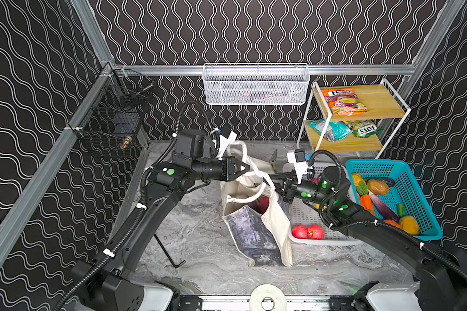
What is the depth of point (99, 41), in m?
0.85
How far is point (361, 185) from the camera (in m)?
1.00
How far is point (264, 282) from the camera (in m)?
0.81
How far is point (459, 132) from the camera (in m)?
0.75
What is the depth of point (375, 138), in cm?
102.3
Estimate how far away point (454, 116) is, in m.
0.77
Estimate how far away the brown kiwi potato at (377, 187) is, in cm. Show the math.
True size ~ 9.4 cm
Edge pixels: (367, 181), (387, 193)
Size in pixels = sqrt((387 - 367)**2 + (193 - 181)**2) = 23 px
Focal length ~ 240 px
Depth = focal length * true size / size in pixels = 240 * 9.4 / 23 = 98.1 cm
